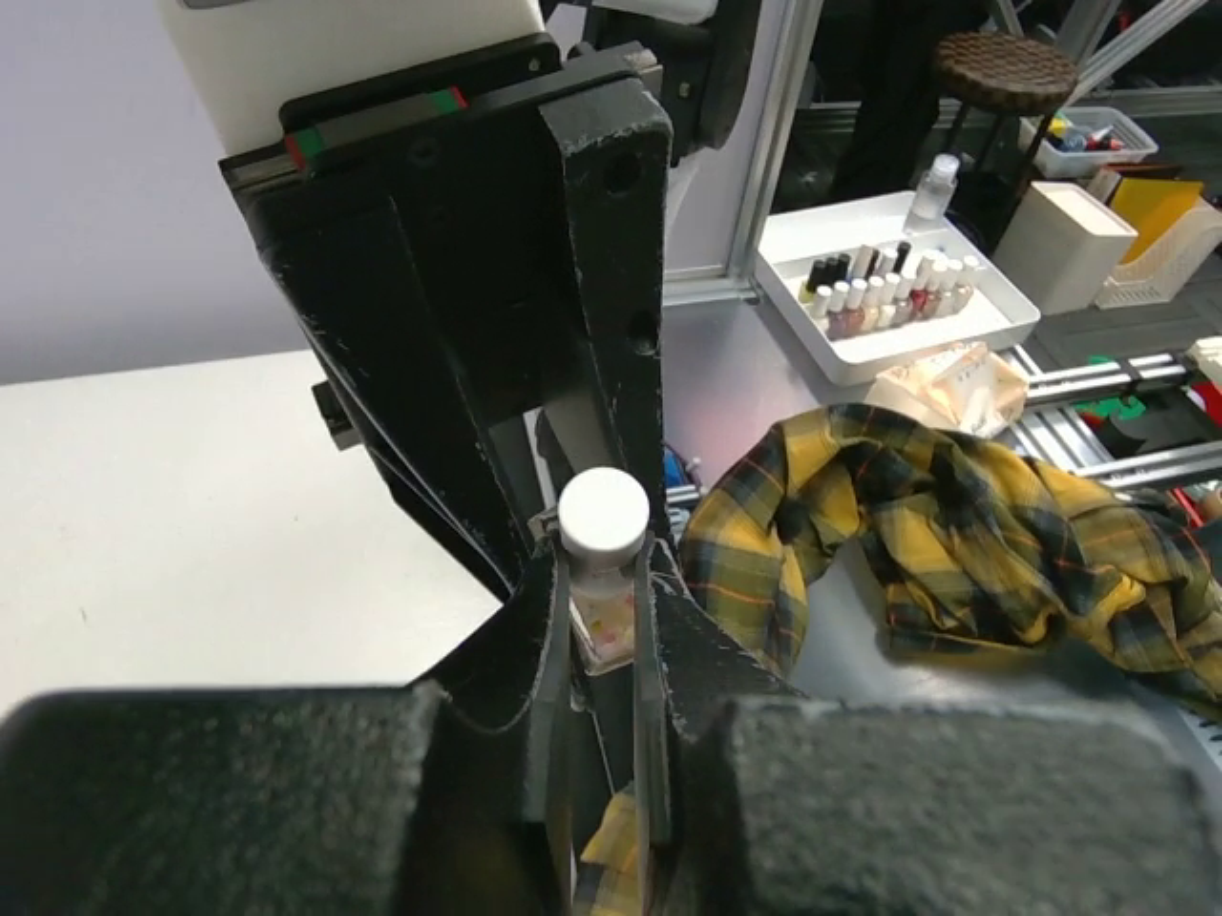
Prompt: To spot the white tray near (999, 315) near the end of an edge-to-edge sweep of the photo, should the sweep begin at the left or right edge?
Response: Left

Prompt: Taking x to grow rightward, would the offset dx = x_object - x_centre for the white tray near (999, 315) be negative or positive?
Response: Positive

